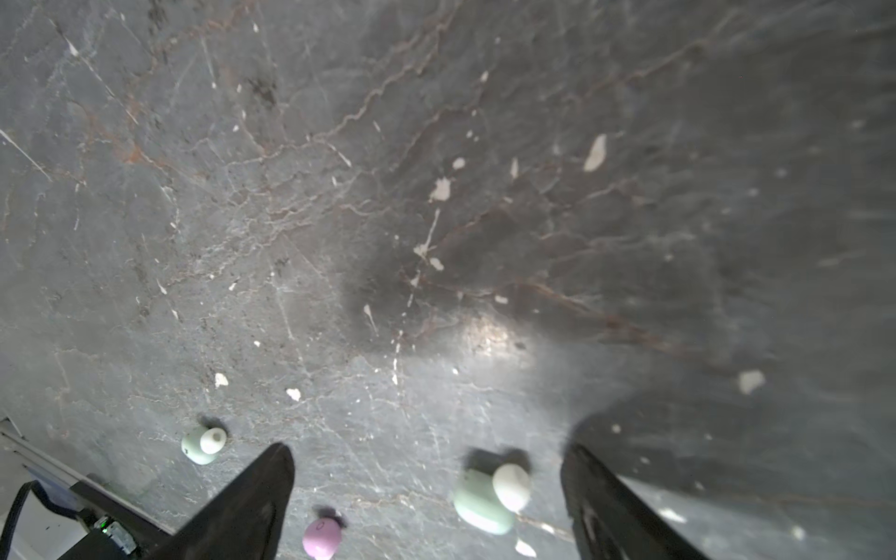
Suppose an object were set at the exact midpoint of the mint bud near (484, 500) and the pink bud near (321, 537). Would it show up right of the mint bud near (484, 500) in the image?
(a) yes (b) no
b
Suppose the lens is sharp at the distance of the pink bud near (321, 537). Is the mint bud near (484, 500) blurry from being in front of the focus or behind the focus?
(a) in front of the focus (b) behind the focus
a
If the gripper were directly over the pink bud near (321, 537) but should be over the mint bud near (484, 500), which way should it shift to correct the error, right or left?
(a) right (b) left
a
